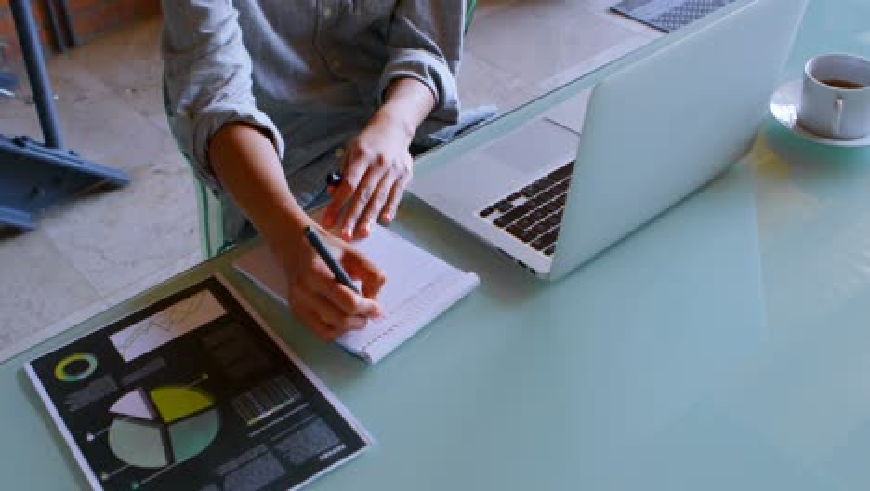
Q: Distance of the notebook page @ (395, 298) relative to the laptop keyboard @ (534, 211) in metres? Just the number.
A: 0.20
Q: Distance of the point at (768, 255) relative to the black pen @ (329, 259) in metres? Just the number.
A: 0.45
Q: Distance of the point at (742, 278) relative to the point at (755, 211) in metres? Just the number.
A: 0.11
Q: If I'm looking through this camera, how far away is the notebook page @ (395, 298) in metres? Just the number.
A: 1.34
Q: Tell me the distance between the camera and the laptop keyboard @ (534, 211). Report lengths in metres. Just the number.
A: 1.44
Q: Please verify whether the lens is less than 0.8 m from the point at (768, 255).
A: No
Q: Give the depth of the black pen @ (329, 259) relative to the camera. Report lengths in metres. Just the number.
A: 1.30
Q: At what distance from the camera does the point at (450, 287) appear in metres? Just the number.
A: 1.35
